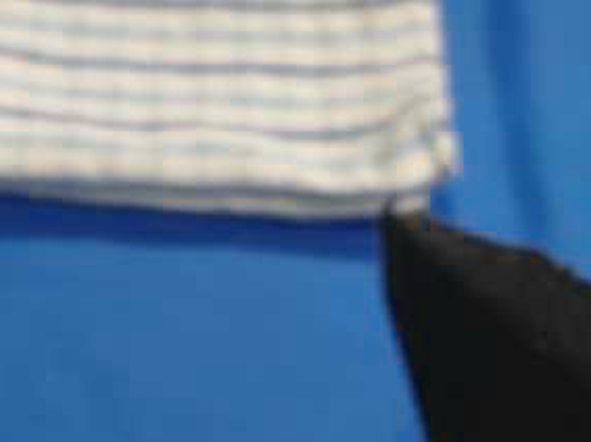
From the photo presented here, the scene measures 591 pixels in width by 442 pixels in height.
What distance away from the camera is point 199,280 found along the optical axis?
1.247 ft

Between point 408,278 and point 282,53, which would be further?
point 282,53

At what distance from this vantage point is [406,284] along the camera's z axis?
15.5 cm

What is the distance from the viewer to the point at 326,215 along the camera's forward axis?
393mm

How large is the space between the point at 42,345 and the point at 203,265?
0.171 ft

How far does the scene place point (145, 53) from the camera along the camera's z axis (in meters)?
0.42

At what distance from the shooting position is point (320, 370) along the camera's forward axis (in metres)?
0.37

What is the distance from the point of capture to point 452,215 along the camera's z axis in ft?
1.29

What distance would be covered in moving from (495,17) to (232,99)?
9.6 cm

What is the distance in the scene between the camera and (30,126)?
1.292ft

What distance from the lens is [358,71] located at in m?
0.42

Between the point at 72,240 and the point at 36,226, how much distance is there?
12mm

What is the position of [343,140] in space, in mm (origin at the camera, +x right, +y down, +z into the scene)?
(14, -24, 405)

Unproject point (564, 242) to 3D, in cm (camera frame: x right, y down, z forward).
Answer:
(7.7, 0.6, 39.1)

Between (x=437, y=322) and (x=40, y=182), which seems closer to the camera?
(x=437, y=322)

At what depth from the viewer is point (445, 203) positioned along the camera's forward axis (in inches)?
15.59

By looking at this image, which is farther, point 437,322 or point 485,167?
point 485,167

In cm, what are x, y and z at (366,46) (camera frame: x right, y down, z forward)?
(2.3, -5.6, 42.9)

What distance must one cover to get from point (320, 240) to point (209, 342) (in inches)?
1.93

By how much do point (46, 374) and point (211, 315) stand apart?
0.161 feet

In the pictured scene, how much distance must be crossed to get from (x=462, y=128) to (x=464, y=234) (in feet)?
0.88
